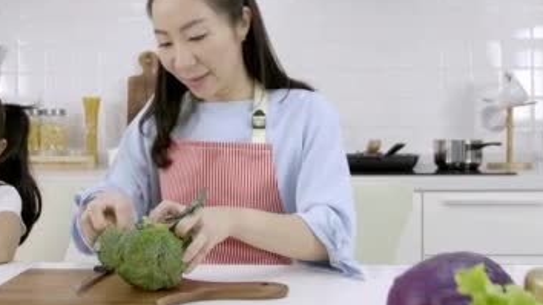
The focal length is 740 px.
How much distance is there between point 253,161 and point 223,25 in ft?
0.86

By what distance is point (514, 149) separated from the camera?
298cm

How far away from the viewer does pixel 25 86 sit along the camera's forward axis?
121 inches

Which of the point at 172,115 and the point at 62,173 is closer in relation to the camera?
the point at 172,115

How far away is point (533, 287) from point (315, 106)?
0.87 m

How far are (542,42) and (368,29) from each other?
686 mm

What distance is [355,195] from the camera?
1.54m

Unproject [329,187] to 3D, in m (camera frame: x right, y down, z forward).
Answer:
(0.10, 0.06, 1.30)

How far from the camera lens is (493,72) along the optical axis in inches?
117

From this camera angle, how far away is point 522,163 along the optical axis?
278 centimetres

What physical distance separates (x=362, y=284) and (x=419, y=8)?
212cm

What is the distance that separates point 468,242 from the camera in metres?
2.40

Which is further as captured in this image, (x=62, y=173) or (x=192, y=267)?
(x=62, y=173)

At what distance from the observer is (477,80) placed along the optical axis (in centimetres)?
298

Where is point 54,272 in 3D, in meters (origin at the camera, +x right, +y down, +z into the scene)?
(-0.33, 0.18, 1.10)

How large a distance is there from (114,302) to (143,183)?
2.03 feet

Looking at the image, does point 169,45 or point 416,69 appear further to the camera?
point 416,69

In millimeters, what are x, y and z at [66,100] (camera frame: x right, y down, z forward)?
(-856, -218, 3050)

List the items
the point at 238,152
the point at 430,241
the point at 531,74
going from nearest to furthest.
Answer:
1. the point at 238,152
2. the point at 430,241
3. the point at 531,74

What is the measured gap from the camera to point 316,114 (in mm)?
1422

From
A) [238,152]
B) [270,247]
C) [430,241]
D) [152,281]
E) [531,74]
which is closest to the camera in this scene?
[152,281]

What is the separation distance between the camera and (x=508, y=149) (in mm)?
2768

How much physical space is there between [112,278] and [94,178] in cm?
151
